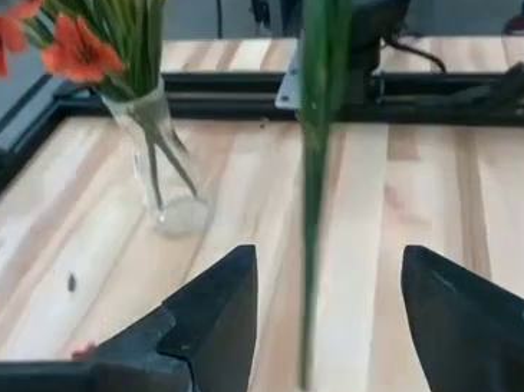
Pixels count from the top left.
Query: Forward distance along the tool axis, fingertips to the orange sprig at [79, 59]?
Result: 13.0 centimetres more.
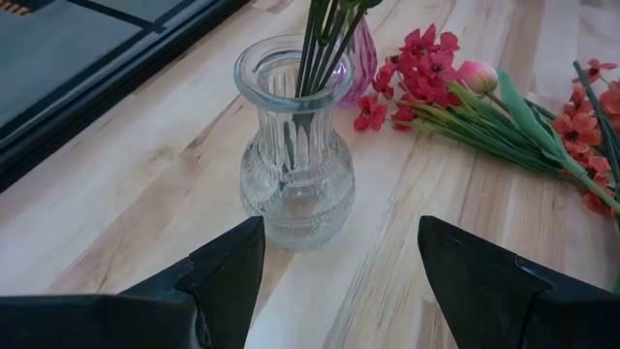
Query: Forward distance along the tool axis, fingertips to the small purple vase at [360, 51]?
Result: 19.9 centimetres more.
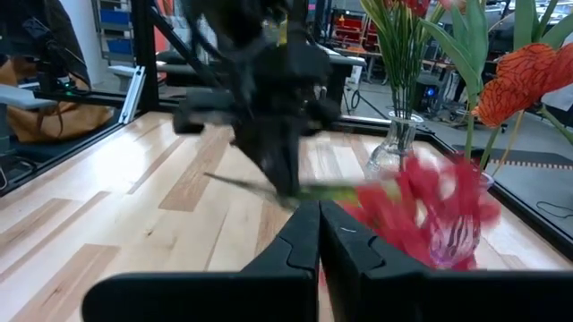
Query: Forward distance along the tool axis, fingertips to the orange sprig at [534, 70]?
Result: 12.9 centimetres more.
